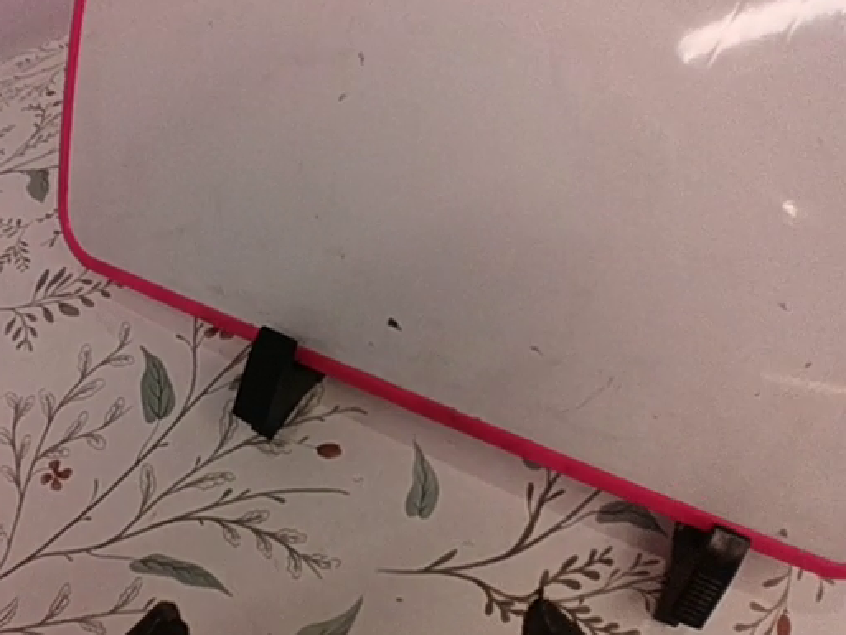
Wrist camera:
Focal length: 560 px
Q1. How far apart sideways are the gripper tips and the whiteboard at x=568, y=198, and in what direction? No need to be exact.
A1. Right by 5 cm

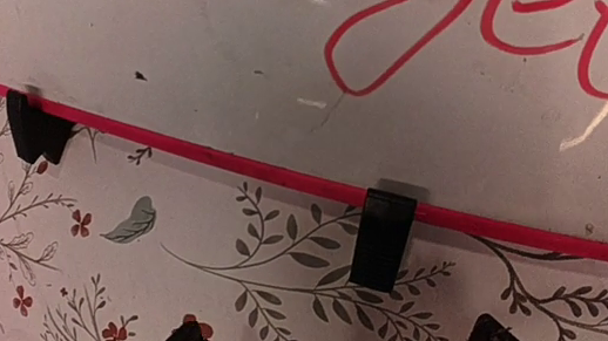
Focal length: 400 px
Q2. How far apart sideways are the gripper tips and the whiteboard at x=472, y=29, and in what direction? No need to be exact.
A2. Right by 3 cm

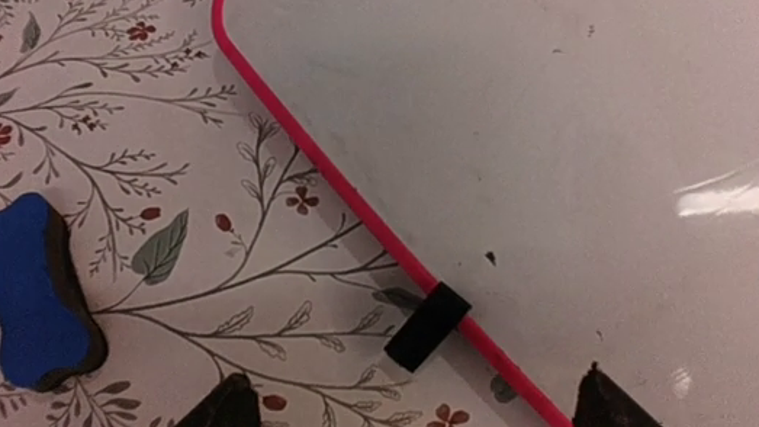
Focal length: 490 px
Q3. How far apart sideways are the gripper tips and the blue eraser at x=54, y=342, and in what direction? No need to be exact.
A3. Left by 12 cm

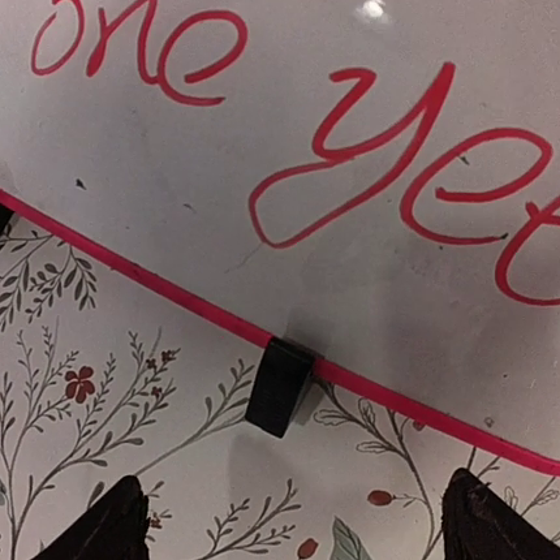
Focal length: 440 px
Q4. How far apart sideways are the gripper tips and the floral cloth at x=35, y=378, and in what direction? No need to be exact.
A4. Left by 10 cm

